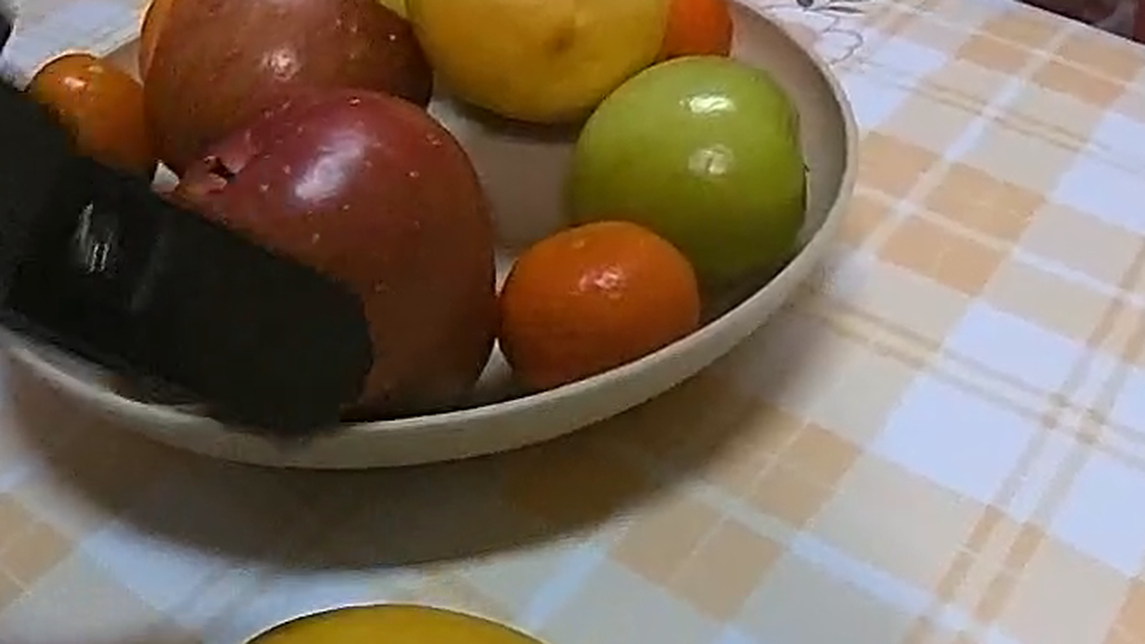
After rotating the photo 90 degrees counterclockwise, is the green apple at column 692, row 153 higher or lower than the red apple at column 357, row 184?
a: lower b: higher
b
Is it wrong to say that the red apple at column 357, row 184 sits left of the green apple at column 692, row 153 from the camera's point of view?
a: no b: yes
a
